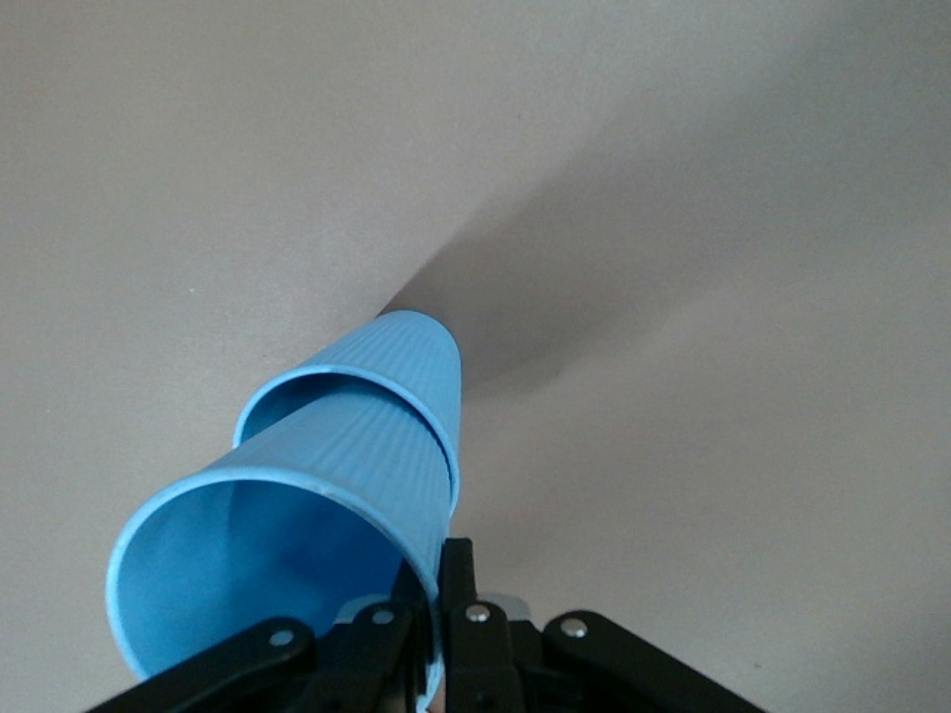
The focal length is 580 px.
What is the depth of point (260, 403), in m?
0.200
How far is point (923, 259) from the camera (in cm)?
25.7
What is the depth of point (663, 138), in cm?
25.3
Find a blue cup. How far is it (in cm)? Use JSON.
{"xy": [335, 489], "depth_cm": 13.1}
